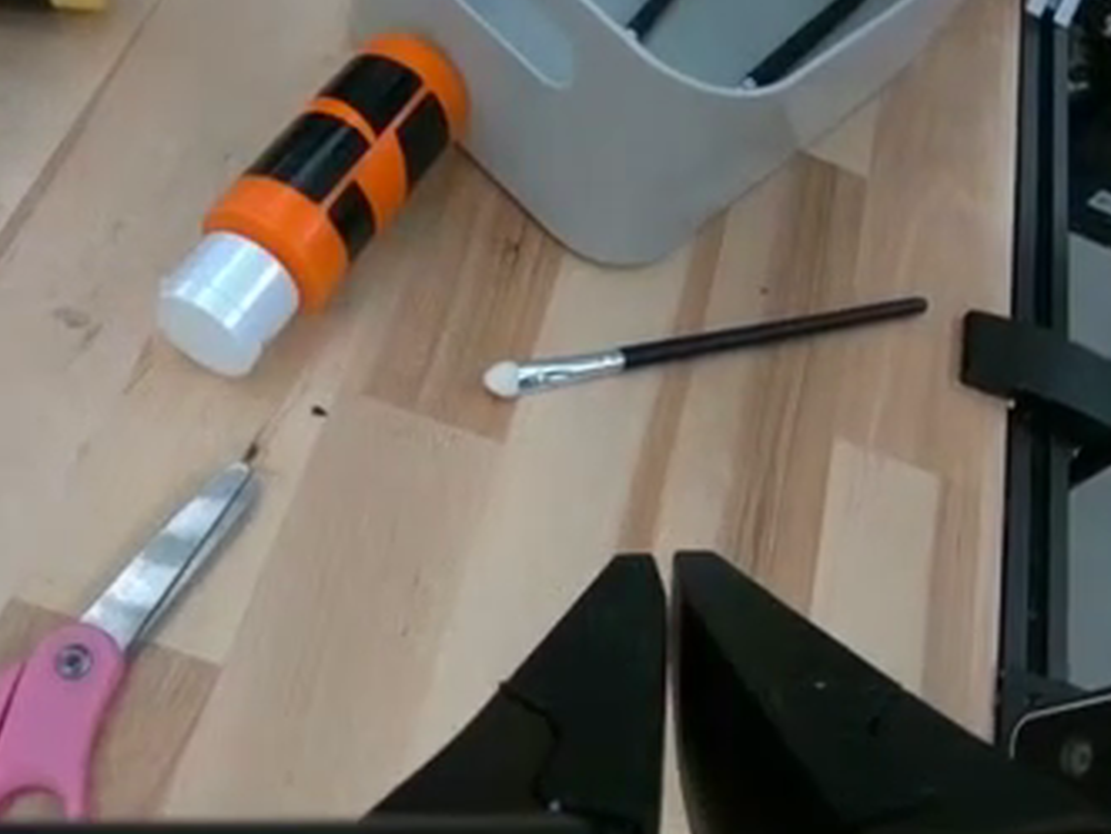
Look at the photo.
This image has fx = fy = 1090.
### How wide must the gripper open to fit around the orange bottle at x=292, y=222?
About 3.1 centimeters

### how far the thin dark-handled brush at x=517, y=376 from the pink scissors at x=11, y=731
About 13.9 centimeters

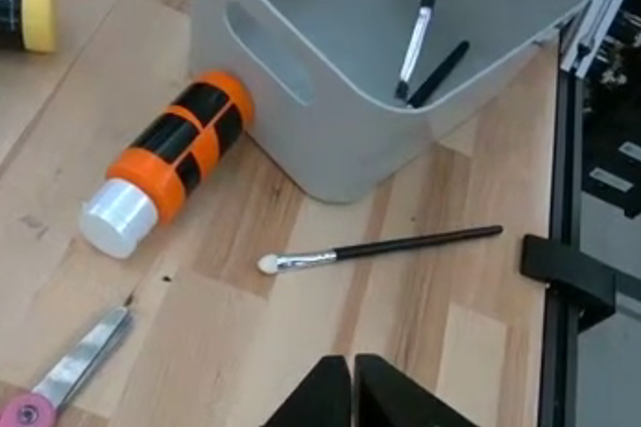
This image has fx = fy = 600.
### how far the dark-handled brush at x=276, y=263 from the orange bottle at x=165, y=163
About 6.8 centimeters

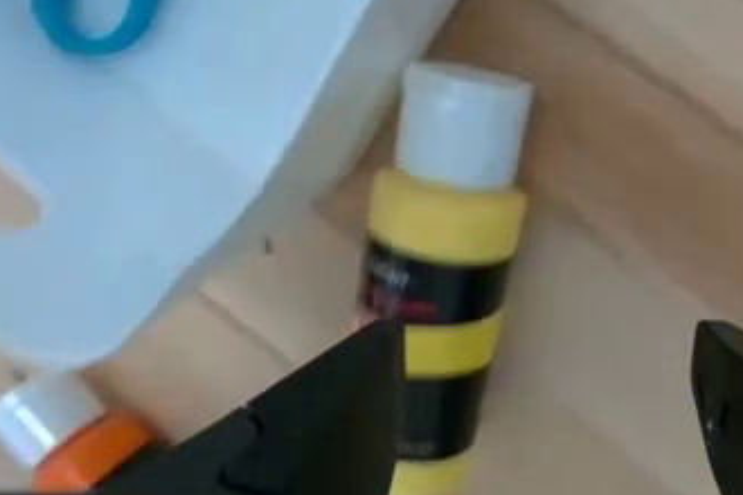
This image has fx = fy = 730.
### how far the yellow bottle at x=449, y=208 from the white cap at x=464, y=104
About 2.1 centimeters

